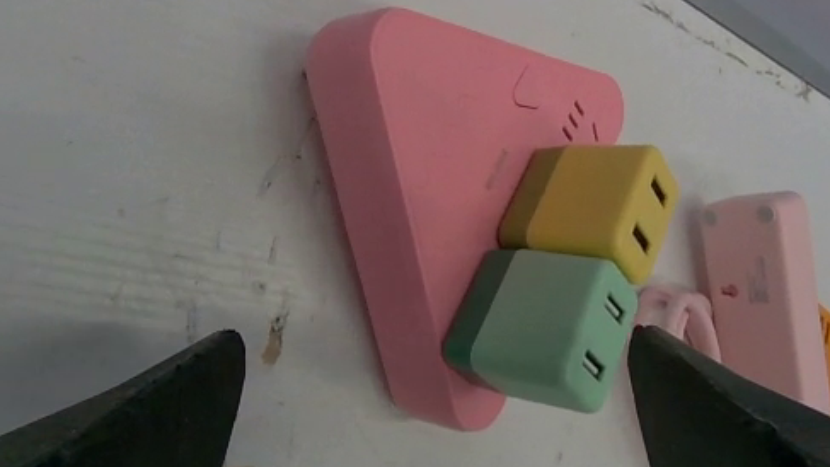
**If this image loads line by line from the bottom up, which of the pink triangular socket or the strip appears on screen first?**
The strip

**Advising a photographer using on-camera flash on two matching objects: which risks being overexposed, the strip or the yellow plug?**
The yellow plug

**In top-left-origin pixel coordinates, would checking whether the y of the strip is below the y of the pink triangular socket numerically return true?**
No

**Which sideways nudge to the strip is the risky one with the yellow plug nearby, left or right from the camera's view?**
Left

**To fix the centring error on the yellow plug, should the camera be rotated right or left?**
Right

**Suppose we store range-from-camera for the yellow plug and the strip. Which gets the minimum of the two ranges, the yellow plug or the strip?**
The yellow plug

